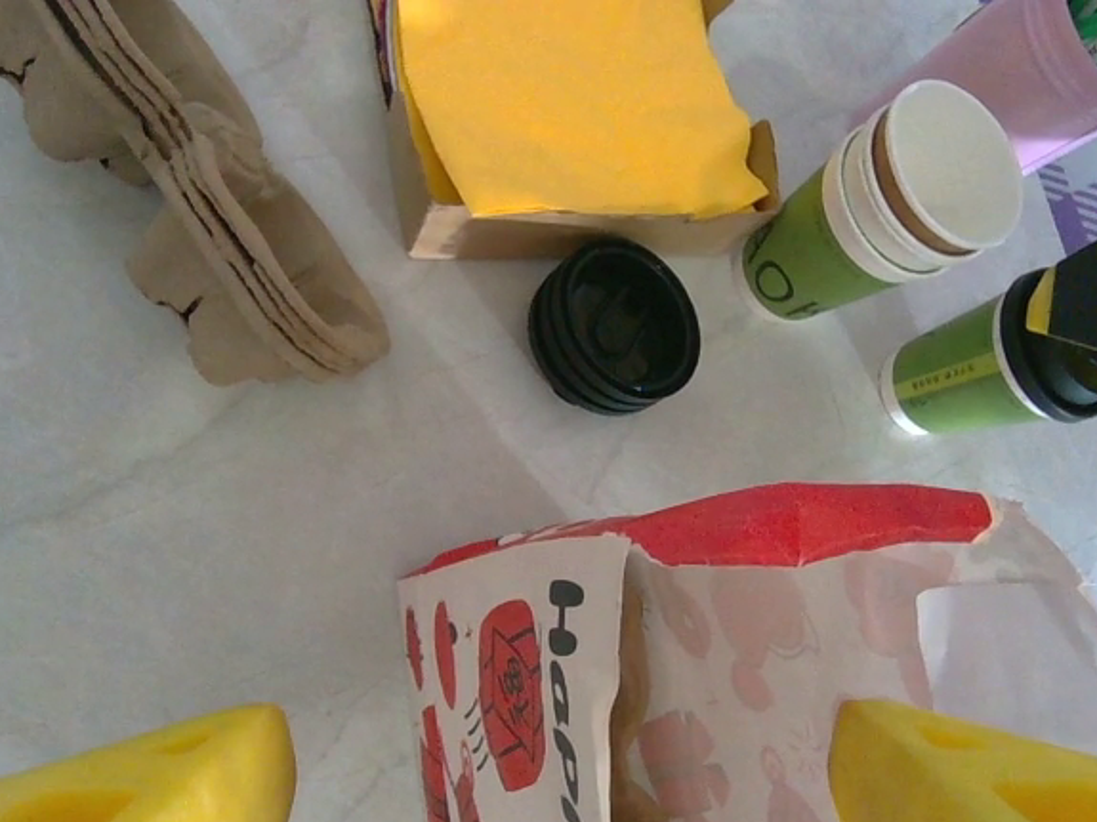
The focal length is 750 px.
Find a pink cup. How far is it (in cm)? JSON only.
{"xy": [1033, 79], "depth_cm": 42.0}
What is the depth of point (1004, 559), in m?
0.183
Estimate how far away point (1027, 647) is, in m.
0.186
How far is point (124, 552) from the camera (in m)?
0.324
